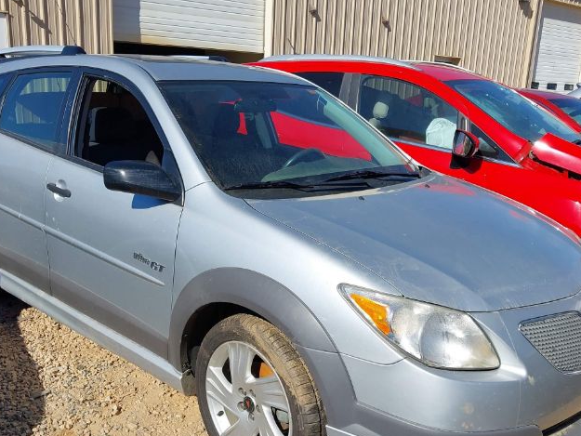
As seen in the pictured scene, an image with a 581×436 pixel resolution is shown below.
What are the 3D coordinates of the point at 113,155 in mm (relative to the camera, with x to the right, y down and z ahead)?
(-983, -345, 3544)

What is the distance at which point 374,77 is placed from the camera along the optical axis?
5554mm

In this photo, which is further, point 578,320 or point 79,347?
point 79,347

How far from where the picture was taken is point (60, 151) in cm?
355

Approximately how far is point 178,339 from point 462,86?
353cm

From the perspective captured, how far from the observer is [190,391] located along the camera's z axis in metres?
2.93

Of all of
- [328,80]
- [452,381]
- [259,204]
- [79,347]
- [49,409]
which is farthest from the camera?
[328,80]

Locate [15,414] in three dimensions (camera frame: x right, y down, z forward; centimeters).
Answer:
(-139, 99, 316)

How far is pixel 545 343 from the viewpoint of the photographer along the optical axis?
7.75ft

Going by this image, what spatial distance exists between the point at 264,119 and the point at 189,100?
0.45 meters

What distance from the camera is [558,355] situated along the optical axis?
2378mm

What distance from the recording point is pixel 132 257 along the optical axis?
300 cm

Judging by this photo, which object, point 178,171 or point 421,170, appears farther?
point 421,170

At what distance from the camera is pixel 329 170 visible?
326cm

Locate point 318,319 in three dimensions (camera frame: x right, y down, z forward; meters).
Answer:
(0.10, 0.37, 2.30)

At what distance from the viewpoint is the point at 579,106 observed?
26.1ft

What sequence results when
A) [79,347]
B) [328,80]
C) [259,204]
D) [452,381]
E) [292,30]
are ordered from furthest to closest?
[292,30]
[328,80]
[79,347]
[259,204]
[452,381]

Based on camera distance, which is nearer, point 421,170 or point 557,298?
point 557,298

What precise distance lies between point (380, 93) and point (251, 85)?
2.10 m

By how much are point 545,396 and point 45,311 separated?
9.12 feet

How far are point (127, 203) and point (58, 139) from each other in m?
0.85

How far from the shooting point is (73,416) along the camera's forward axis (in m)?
3.16

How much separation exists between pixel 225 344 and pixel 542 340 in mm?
1260
